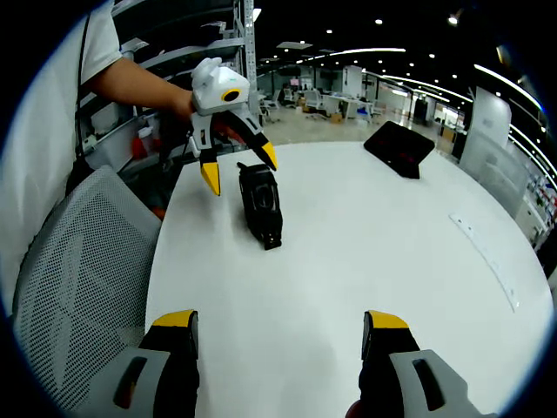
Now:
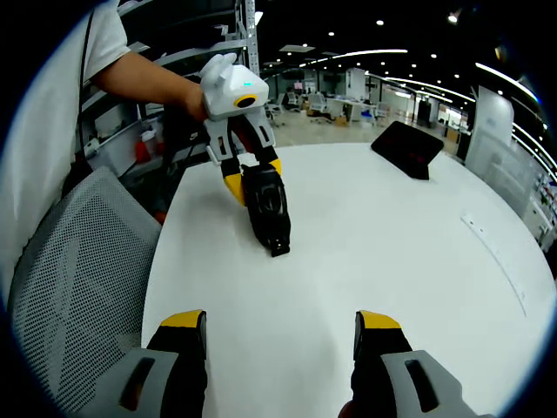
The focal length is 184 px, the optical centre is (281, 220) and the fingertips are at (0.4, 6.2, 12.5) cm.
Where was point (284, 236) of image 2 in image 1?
[277, 231]
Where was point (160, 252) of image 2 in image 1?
[160, 248]
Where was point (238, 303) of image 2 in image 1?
[234, 296]
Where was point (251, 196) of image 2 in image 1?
[246, 194]
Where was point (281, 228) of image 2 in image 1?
[274, 224]
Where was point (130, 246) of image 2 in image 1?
[132, 241]
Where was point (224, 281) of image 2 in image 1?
[221, 275]
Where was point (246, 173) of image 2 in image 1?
[243, 173]
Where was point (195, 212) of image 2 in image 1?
[193, 209]
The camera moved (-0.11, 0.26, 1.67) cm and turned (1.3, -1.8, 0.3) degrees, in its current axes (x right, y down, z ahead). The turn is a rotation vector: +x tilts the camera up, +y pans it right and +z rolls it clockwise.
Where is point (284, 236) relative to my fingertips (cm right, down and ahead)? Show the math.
Match in image 1: (277, 231)
Lens distortion: small
With the camera's turn undone = (277, 231) rotated by (-1.3, 1.8, -0.3) degrees = (283, 235)
Disparity in x = 283 - 284 = -1 px, too small to triangulate
Depth by eye: about 21.9 cm
Right of the camera = (x - centre x) * depth / focal length = (284 - 281) * 21.9 / 184 = 0.4 cm
Down from the camera = (y - centre y) * depth / focal length = (236 - 220) * 21.9 / 184 = 1.9 cm
From the fingertips = (right, down, depth) - fingertips = (0.4, 1.9, 21.9) - (0.4, 6.2, 12.5) = (0.0, -4.3, 9.4) cm
Would closing now pinch that exact spot? no
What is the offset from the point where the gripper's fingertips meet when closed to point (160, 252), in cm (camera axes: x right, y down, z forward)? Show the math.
Match in image 1: (160, 248)
Lens distortion: too large to triangulate
Depth by eye: about 23.3 cm
Right of the camera: about -18.4 cm
Down from the camera: about 4.7 cm
From the fingertips = (right, down, depth) - fingertips = (-18.4, 4.7, 23.3) - (0.4, 6.2, 12.5) = (-18.8, -1.5, 10.8) cm
Would closing now pinch that exact spot? no
